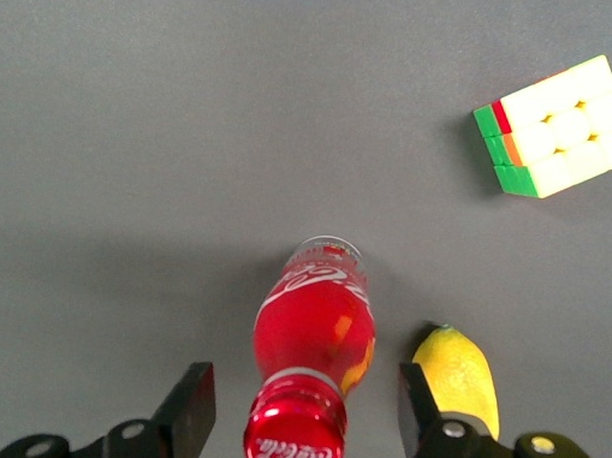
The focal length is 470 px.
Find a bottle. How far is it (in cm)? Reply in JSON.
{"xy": [314, 327], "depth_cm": 16.6}
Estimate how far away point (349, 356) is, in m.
0.163
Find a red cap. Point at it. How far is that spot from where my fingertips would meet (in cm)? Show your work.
Where the fingertips would meet: at (300, 382), depth ≈ 15.5 cm
Red cap: at (297, 421), depth ≈ 12.2 cm
Ahead = object depth - fingertip depth = 12.2 - 15.5 = -3.3 cm
Right of the fingertips ≈ 0.1 cm
Down from the fingertips ≈ -0.1 cm
Total distance = sqrt(ahead^2 + right^2 + down^2) = sqrt((-3.3)^2 + 0.1^2 + (-0.1)^2) = 3.3 cm
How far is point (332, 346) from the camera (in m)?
0.160
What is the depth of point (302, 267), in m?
0.223
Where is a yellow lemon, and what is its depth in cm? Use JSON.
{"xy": [456, 367], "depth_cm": 27.0}
